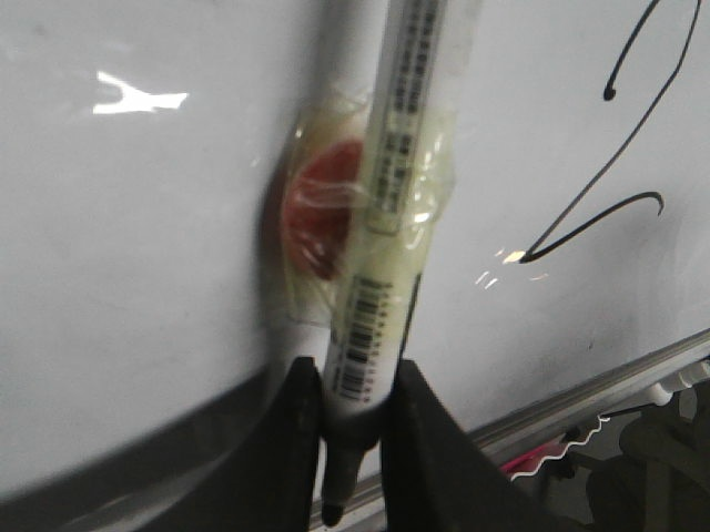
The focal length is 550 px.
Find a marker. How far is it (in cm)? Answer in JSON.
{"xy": [405, 165], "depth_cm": 9.4}
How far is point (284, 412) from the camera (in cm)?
8.8
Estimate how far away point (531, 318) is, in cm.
19.7
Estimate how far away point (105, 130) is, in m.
0.085
